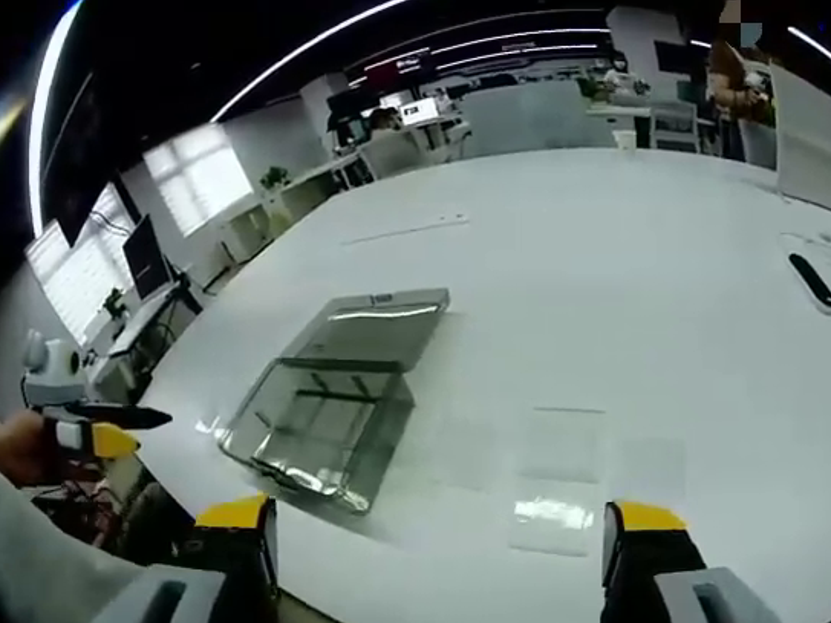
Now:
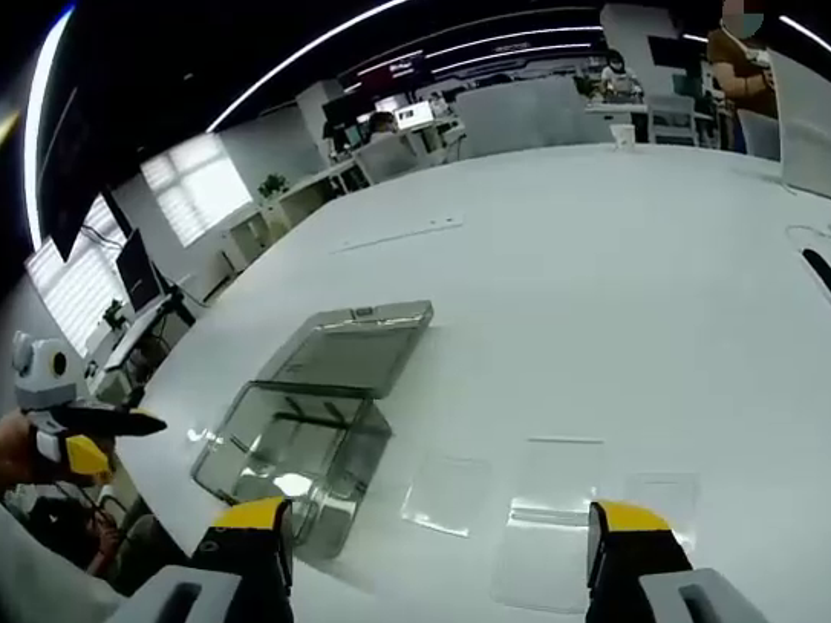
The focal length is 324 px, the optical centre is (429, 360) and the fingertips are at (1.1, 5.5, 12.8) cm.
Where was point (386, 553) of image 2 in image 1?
[410, 510]
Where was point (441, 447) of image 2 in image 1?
[458, 416]
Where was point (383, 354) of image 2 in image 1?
[408, 332]
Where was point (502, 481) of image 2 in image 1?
[514, 445]
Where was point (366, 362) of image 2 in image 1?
[392, 339]
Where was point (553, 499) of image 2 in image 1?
[560, 460]
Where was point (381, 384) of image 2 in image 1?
[407, 360]
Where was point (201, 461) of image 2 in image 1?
[228, 433]
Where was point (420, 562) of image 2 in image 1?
[442, 517]
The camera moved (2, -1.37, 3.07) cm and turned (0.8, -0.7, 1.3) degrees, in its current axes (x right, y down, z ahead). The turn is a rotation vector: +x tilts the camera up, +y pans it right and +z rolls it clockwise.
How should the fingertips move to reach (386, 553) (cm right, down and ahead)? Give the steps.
Match in image 1: (410, 510)
Lens distortion: too large to triangulate
Estimated depth ~ 17.8 cm
Right of the camera ~ -2.8 cm
Down from the camera ~ 12.3 cm
Offset = (right, down, depth) - fingertips = (-2.8, 12.3, 17.8) - (1.1, 5.5, 12.8) = (-3.9, 6.8, 5.0) cm
Is that point where the fingertips would close? no
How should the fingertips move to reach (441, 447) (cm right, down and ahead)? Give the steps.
Match in image 1: (458, 416)
Lens distortion: too large to triangulate
Estimated depth ~ 22.4 cm
Right of the camera ~ 0.8 cm
Down from the camera ~ 6.2 cm
Offset = (right, down, depth) - fingertips = (0.8, 6.2, 22.4) - (1.1, 5.5, 12.8) = (-0.3, 0.7, 9.6) cm
Is that point where the fingertips would close? no
